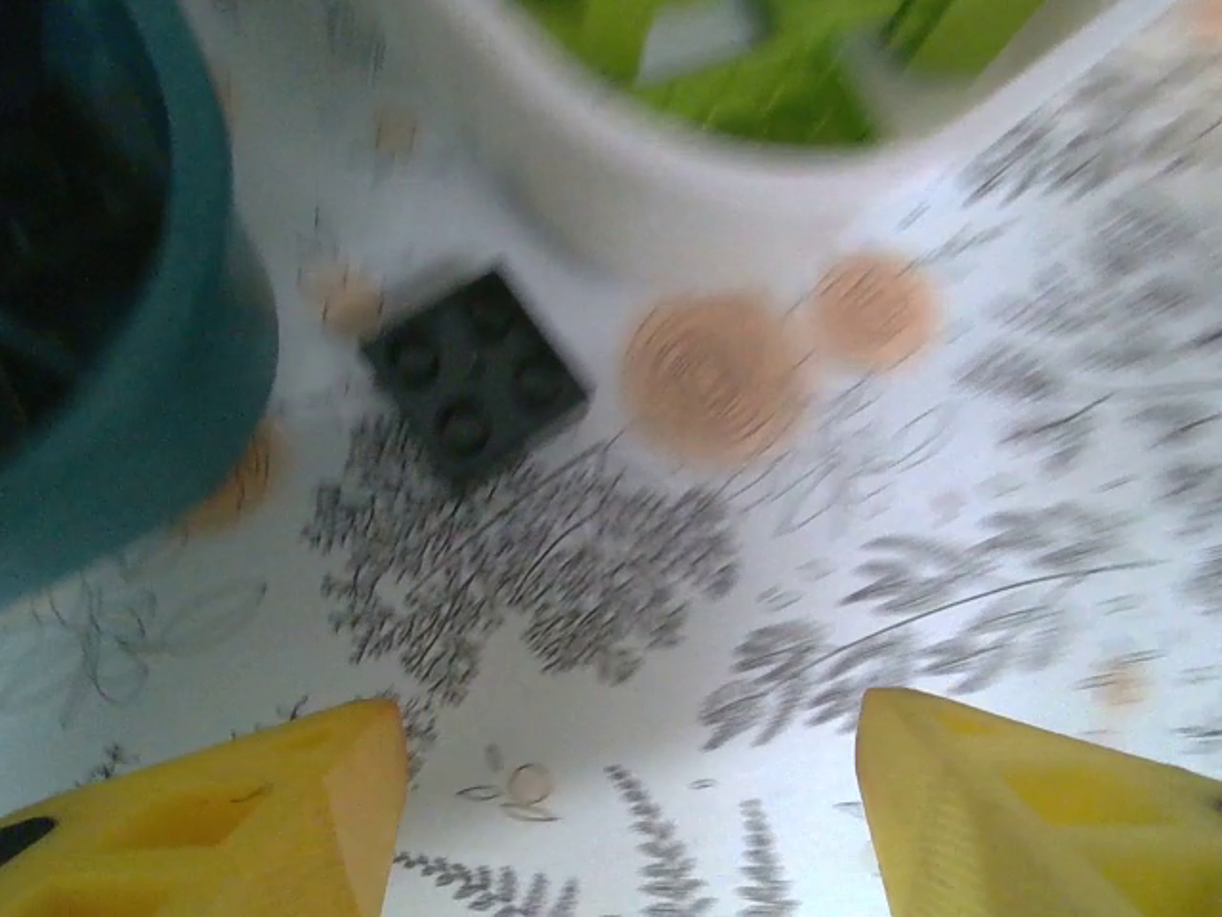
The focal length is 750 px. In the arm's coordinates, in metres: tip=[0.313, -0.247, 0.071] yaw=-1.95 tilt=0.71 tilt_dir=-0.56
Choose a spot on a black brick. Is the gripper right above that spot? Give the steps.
Black brick: at (474, 365)
Going straight down, the gripper lands at: (589, 702)
Error right in the picture ~ -0.024 m
Error up in the picture ~ 0.062 m
Picture right, in the arm's axes = (cos(yaw), sin(yaw)) = (cos(-1.95), sin(-1.95)) = (-0.370, -0.929)
Picture up, in the arm's axes = (-sin(yaw), cos(yaw)) = (0.929, -0.370)
Move = error right * picture right + error up * picture up = -0.024 * (-0.370, -0.929) + 0.062 * (0.929, -0.370) = (0.066, -0.001) m
Goal = tip + move = (0.313, -0.247) + (0.066, -0.001) = (0.379, -0.248) m
Length of the move = sqrt(0.066**2 + (-0.001)**2) = 0.066 m
Lined up (within 0.02 m)? 0.066 >= 0.02, so no
